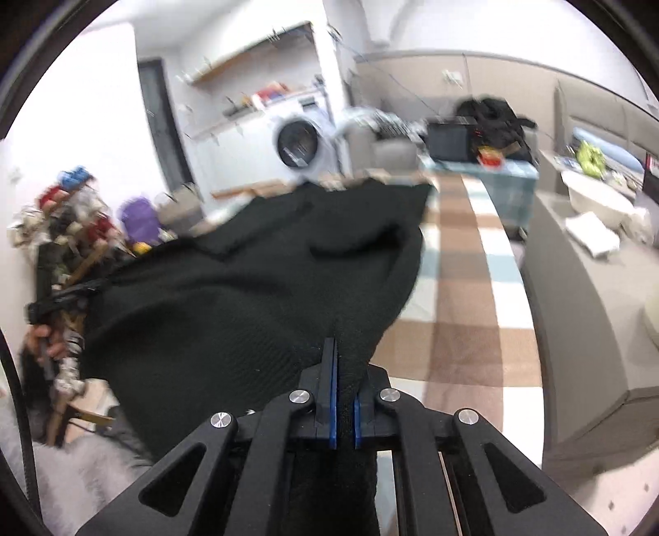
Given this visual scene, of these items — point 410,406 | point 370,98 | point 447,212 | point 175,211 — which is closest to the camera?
point 410,406

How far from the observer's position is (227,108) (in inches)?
101.54

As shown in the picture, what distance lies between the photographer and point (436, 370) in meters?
0.20

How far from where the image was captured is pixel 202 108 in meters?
2.47

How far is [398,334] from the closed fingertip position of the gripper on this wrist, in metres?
0.13

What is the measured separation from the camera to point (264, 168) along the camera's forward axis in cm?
253.0

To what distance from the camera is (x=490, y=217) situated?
0.39 m

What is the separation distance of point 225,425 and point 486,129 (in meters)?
1.69

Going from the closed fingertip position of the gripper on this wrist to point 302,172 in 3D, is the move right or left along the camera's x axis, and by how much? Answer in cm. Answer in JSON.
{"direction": "left", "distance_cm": 36.9}

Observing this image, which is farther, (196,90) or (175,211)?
(196,90)

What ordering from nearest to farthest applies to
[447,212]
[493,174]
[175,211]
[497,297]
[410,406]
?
[410,406] < [497,297] < [447,212] < [493,174] < [175,211]

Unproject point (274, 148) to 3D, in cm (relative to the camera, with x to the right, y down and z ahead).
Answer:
(-68.1, -142.8, 231.3)

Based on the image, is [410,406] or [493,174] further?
[493,174]

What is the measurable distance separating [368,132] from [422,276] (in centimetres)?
181.2

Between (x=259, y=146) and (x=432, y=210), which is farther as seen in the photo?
(x=259, y=146)

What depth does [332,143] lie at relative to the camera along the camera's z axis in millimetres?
1886

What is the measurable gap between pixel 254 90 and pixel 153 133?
1.39 meters

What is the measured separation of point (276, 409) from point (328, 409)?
0.02m

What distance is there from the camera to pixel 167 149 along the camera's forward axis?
2.29 m

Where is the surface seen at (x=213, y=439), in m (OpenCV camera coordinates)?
(-0.035, 0.044, 0.055)

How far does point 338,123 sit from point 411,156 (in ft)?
2.12

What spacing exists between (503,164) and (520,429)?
52.39 inches

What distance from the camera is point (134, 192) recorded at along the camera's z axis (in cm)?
146.7

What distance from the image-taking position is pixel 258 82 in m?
2.27

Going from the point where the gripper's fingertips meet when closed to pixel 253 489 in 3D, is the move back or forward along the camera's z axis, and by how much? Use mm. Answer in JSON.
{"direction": "back", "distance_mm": 89}

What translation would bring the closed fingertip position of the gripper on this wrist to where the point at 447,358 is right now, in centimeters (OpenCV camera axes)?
(9.7, 3.0, 7.8)

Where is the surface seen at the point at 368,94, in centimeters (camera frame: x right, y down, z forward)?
(29.3, -195.1, 204.2)
